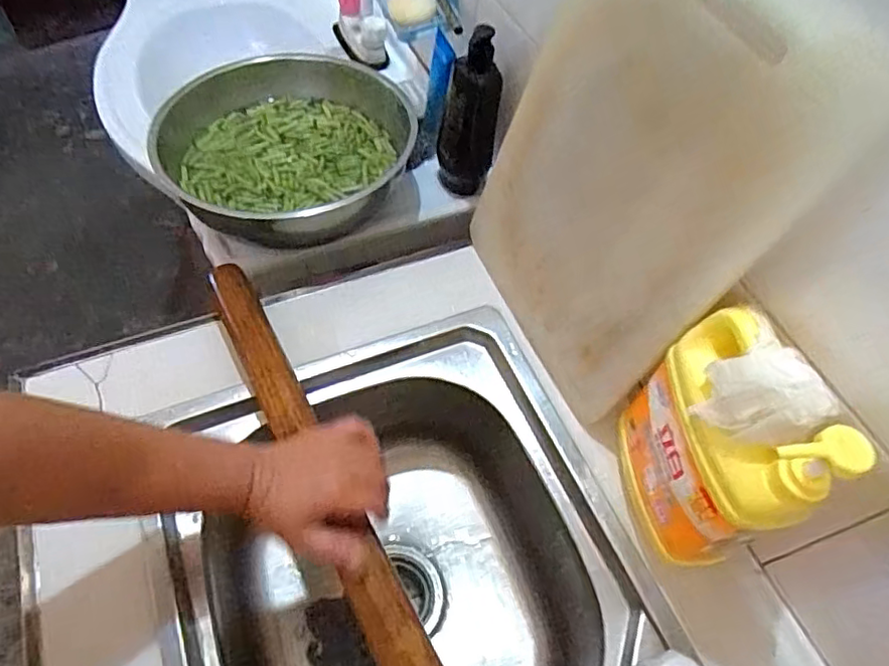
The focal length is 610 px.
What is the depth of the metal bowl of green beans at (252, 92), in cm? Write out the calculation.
Opposite edges: (148, 144), (415, 144)
Real size: about 33.2 cm
Size in the image = 415 - 148 = 267 px
Distance = focal length * real size / size in the image = 610 * 33.2 / 267 = 75.9 cm
